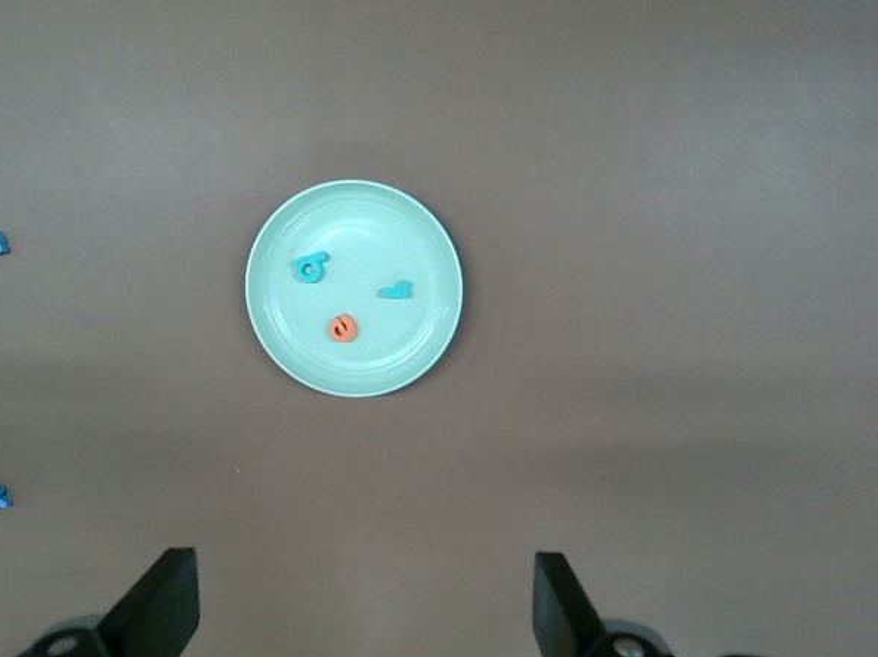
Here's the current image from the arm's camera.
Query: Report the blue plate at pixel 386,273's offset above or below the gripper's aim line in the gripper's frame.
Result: Up by 9.3 centimetres
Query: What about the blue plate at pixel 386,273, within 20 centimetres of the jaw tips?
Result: No
